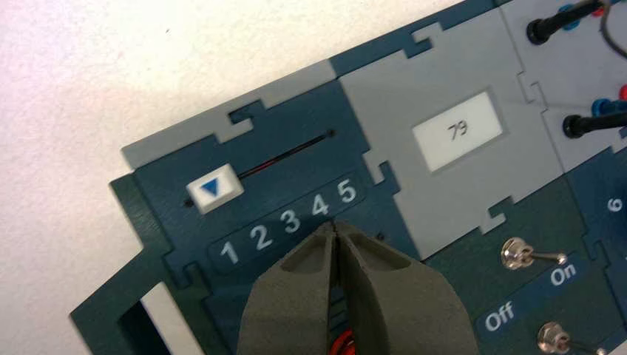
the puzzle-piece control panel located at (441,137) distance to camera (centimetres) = 16
